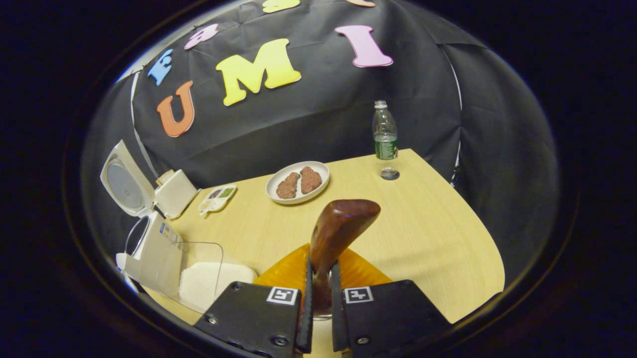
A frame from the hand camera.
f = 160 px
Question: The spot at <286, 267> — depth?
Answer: Somewhere near 9.9 cm.

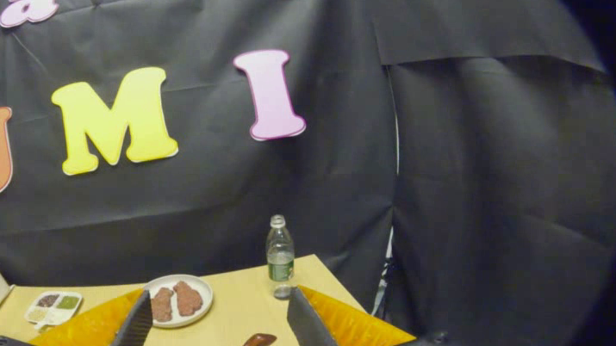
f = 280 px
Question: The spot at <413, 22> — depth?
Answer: Somewhere near 76.9 cm.

